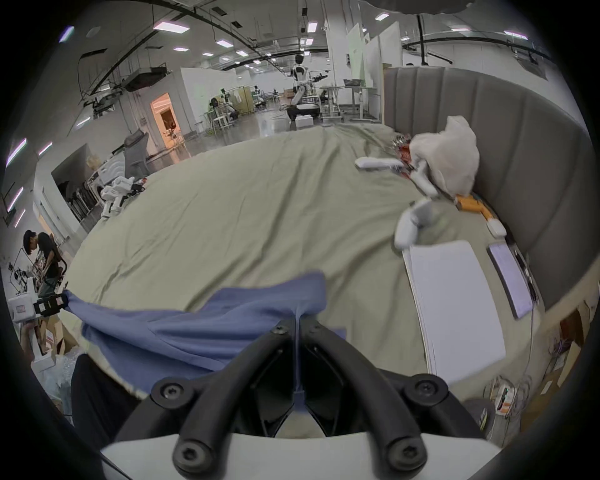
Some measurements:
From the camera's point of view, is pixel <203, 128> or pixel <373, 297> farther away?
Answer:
Pixel <203, 128>.
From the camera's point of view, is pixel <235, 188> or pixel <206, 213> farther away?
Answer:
Pixel <235, 188>.
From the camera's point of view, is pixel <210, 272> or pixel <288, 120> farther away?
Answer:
Pixel <288, 120>.
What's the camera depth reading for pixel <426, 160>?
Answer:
Roughly 14.1 in.
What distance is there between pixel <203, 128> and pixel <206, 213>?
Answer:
Roughly 276.2 in.
